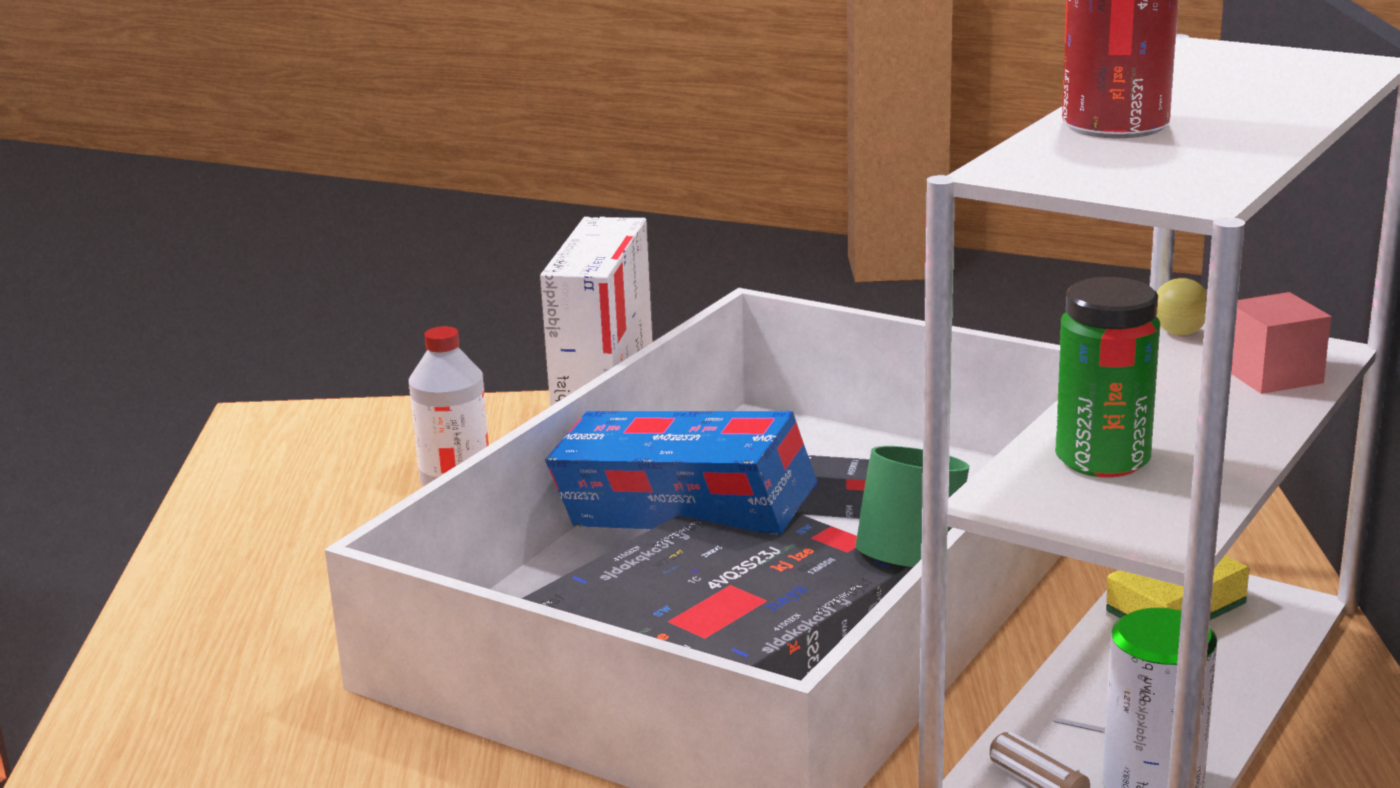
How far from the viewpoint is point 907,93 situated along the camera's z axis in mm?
4367

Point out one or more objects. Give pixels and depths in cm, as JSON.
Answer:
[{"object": "hex key", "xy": [1079, 724], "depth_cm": 129.1}, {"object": "bottle", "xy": [446, 406], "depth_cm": 165.1}]

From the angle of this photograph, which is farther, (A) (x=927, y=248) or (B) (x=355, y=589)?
(B) (x=355, y=589)

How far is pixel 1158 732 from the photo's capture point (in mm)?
1169

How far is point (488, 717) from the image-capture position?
4.305ft

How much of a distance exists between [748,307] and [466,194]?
3.664 m

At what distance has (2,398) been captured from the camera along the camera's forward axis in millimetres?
4090

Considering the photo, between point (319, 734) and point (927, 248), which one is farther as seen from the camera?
point (319, 734)

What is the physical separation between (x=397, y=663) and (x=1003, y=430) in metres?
0.632

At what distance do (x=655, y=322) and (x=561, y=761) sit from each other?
10.199 feet

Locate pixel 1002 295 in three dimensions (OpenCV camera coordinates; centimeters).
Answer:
(73.3, -23.9, 444.7)

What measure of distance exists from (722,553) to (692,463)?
76mm

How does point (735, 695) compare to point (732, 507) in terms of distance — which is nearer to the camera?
point (735, 695)

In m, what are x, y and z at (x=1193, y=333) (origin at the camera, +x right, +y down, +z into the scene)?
(0.373, -0.046, 1.388)

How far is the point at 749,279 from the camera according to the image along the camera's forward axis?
4.613 m

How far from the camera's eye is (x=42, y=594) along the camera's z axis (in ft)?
10.730

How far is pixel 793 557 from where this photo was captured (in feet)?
4.655

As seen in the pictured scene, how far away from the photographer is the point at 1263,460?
1188mm
